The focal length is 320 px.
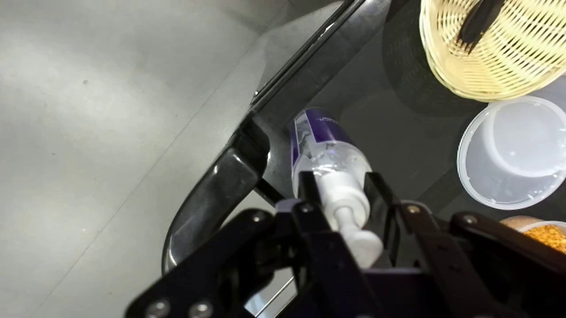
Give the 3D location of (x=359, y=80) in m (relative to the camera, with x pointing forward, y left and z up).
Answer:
(0.321, -0.075, 0.078)

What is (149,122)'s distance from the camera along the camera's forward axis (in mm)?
1101

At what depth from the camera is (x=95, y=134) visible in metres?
1.103

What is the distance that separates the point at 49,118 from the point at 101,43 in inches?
12.21

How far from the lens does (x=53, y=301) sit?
4.089ft

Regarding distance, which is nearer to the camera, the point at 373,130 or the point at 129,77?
the point at 373,130

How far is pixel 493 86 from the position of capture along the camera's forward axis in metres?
0.287

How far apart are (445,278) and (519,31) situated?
12.89 inches

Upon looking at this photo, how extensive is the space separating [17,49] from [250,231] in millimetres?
1285

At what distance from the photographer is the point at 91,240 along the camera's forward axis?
119.9 cm

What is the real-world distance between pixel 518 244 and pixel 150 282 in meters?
1.365

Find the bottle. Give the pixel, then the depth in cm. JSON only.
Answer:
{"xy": [333, 157], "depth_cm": 18.0}

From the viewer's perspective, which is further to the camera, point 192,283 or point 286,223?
point 286,223

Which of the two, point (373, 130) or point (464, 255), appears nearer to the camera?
point (464, 255)

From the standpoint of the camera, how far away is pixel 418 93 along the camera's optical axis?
32.5 centimetres

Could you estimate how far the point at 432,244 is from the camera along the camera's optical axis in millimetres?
98

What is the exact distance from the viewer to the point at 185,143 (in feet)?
3.691

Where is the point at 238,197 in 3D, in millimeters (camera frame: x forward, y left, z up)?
(266, 37, -31)
